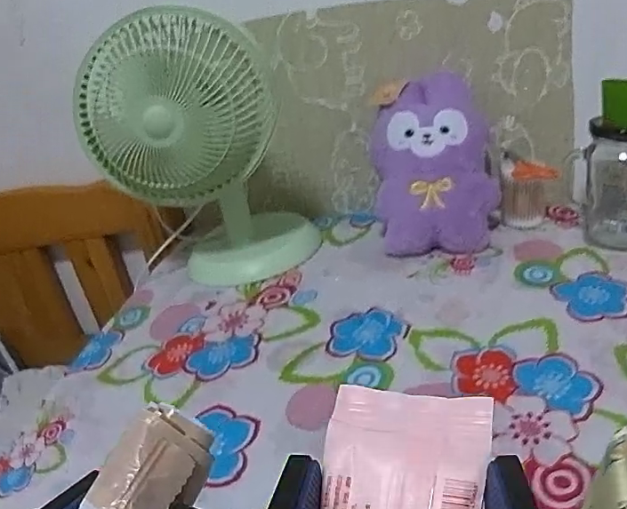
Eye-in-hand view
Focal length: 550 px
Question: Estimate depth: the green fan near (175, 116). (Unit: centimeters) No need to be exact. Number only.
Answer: 51

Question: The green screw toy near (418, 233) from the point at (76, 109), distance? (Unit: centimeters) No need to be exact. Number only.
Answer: Not in this picture.

